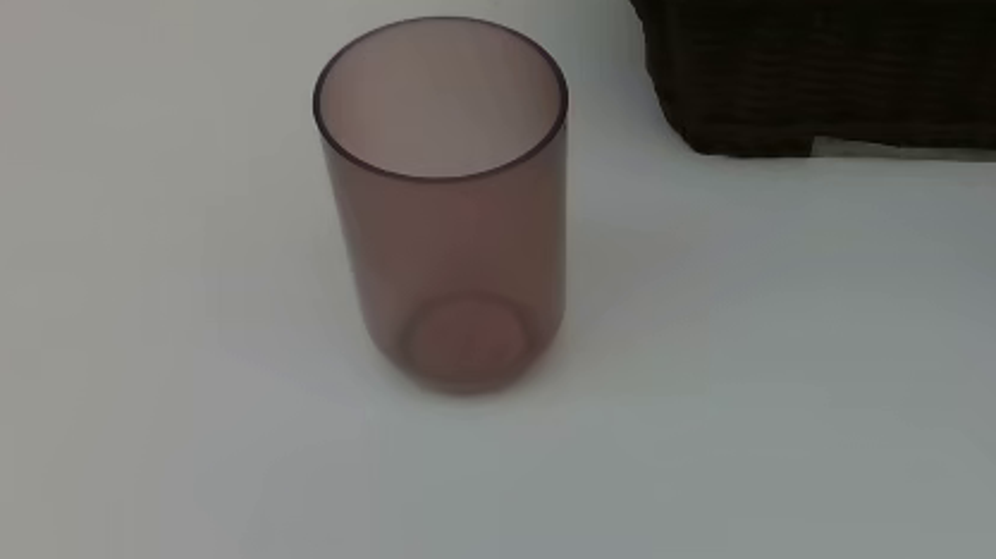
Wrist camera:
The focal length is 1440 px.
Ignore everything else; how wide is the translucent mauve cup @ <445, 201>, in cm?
approx. 6.4 cm
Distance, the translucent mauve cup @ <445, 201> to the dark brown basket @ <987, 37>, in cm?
approx. 20.2 cm
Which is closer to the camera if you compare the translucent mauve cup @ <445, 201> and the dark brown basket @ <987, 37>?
the translucent mauve cup
